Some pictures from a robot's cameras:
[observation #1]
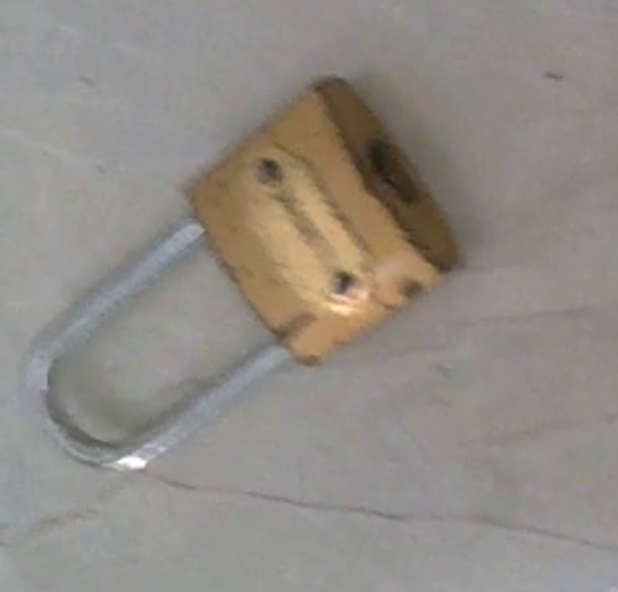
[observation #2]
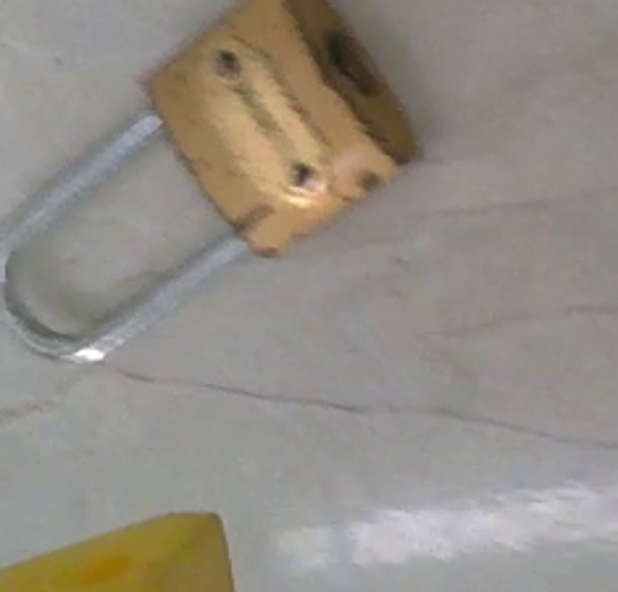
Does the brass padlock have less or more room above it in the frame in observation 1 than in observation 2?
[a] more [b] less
a
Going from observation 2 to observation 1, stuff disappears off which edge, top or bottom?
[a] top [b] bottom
b
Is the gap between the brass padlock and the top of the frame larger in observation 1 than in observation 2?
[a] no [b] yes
b
